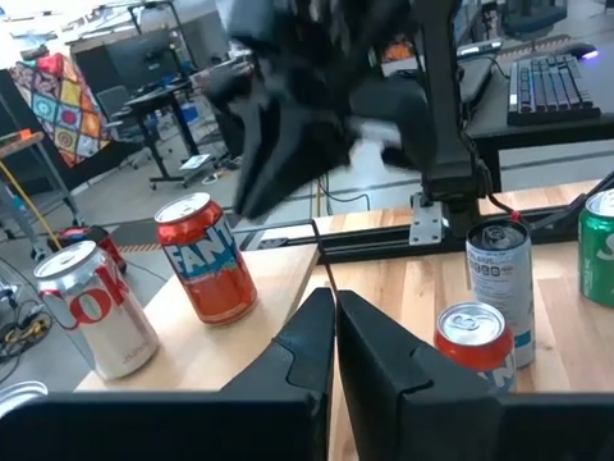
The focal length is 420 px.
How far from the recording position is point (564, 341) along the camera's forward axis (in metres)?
0.456

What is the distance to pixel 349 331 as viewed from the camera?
8.5cm

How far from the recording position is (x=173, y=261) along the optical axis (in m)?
0.393

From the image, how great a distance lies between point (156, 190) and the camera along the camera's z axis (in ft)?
14.336

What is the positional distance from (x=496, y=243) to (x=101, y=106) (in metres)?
5.654

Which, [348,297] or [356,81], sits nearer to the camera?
[348,297]

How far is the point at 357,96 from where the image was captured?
0.234 metres

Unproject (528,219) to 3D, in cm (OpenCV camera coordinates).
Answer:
(34.6, -1.7, 65.2)

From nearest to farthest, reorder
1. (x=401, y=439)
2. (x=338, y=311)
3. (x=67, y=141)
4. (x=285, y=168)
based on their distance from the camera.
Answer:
(x=401, y=439) → (x=338, y=311) → (x=285, y=168) → (x=67, y=141)

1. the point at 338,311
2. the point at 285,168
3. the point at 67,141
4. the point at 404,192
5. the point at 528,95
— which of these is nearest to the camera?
the point at 338,311

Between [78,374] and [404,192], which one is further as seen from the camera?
[404,192]

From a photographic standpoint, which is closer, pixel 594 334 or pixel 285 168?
pixel 285 168

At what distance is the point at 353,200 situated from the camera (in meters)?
2.810

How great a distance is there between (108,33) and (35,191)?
213.9 centimetres

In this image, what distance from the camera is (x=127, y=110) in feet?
13.318

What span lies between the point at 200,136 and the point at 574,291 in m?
5.047

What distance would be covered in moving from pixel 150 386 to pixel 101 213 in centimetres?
435.2

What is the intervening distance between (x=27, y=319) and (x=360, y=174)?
2.534 metres

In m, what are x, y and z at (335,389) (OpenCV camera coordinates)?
(0.033, 0.184, 0.477)

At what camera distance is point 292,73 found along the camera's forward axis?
270 millimetres

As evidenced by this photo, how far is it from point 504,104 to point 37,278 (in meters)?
0.979

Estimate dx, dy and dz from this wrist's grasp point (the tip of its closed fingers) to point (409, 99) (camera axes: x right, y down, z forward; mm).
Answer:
(47, -90, 113)

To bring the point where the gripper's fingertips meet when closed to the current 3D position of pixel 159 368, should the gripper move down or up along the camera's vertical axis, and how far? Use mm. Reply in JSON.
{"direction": "down", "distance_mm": 109}

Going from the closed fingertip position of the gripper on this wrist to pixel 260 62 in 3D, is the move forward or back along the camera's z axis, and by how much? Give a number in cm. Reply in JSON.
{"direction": "forward", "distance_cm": 16.3}

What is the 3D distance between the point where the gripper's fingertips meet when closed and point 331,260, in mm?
618

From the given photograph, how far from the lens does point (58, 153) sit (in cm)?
489.4

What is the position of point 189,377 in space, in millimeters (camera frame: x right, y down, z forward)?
(-103, 129, 360)
